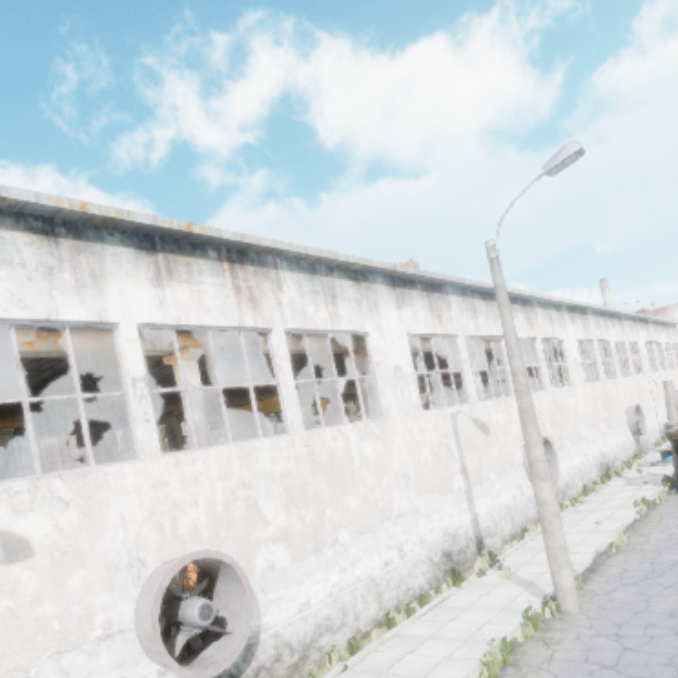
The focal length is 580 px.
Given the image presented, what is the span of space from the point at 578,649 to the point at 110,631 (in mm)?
8831

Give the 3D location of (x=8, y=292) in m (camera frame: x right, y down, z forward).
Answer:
(-5.40, -0.69, 9.74)

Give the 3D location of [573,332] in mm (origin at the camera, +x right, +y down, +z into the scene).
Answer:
(13126, -161, 33020)

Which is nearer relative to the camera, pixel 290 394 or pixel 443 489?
pixel 290 394

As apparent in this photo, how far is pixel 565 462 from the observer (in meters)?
27.4

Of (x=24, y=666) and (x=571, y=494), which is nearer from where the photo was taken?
(x=24, y=666)

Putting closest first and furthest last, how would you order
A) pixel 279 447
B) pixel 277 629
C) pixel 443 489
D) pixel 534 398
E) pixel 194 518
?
pixel 194 518 → pixel 277 629 → pixel 279 447 → pixel 443 489 → pixel 534 398

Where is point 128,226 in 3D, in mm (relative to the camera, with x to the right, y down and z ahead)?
(-4091, -2087, 11776)

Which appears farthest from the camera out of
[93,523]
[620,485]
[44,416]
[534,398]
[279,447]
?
[620,485]

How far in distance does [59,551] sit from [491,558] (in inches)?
554

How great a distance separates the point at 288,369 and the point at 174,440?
55.9 feet

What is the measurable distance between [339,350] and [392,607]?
30.7ft

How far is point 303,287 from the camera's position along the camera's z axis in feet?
51.4

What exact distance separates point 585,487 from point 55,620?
25.5m

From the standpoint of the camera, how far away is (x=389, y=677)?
1121 cm

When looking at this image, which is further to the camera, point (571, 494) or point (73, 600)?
point (571, 494)

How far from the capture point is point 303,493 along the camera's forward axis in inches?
533

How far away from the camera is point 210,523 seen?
37.2 ft

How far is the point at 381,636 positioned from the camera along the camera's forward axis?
43.5 feet

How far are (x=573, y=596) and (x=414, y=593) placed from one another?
4613mm

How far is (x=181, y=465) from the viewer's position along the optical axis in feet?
36.8

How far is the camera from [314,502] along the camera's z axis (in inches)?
541

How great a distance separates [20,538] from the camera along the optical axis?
866 centimetres
